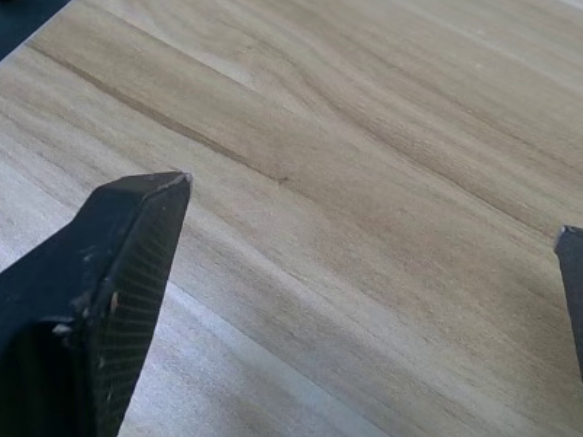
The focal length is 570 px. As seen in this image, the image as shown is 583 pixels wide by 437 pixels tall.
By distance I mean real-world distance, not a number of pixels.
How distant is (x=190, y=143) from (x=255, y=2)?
0.065 metres

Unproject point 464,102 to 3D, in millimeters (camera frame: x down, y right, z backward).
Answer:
(-36, 53, -170)

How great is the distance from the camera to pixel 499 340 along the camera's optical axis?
0.441 feet

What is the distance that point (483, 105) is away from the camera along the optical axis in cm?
16.8

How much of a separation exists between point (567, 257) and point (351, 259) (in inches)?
2.38

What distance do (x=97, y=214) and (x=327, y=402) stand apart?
82 millimetres

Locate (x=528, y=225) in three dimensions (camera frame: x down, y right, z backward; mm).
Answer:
(2, 62, -147)

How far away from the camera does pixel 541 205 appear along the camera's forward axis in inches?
5.86

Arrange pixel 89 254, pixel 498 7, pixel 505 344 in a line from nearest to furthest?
pixel 89 254 < pixel 505 344 < pixel 498 7

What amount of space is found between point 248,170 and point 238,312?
4.4 cm

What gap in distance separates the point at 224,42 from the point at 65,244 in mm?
145

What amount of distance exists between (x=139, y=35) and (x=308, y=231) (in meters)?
0.102

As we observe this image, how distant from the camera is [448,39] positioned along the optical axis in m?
0.183

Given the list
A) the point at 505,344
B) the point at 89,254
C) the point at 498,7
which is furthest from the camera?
the point at 498,7

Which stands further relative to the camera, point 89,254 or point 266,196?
point 266,196

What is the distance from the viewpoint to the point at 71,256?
70mm

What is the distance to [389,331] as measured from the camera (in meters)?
0.141

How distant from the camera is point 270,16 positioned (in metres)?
0.204

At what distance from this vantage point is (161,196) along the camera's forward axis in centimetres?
8.6

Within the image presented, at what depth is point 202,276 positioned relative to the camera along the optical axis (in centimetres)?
16.1

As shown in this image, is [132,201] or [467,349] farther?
[467,349]

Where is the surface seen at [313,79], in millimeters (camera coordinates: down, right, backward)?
(-46, 7, -186)
